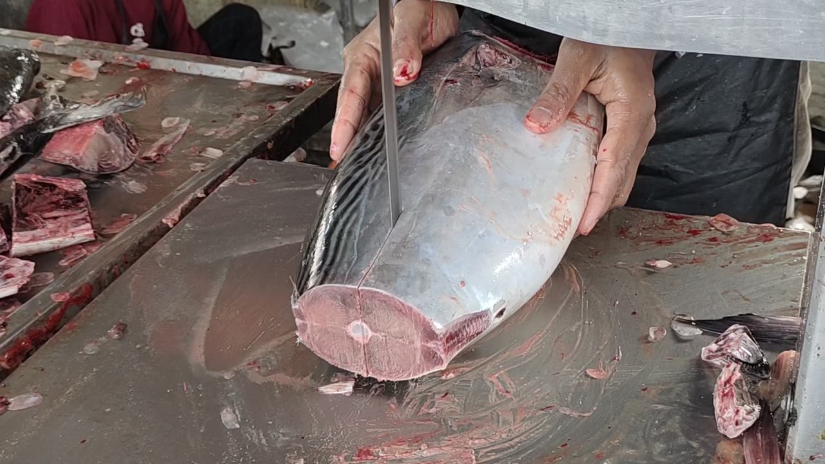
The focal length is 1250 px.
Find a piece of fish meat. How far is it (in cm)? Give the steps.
Pixel: (445, 216)
Opposite edges: (336, 364), (550, 67)
Size in pixels = √((550 - 336)² + (364 - 67)²) = 366 px
Real size ≈ 29.8 cm
Depth = focal length · real size / size in pixels = 1250 · 29.8 / 366 = 101.8 cm
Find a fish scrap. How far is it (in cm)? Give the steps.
Pixel: (49, 214)
Opposite edges: (11, 223), (88, 205)
Size in pixels = √((88 - 11)² + (223 - 205)²) = 79 px
Real size ≈ 7.8 cm
Depth = focal length · real size / size in pixels = 1250 · 7.8 / 79 = 123.4 cm
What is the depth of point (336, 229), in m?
1.016
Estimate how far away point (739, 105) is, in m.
1.457
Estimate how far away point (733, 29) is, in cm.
77.6
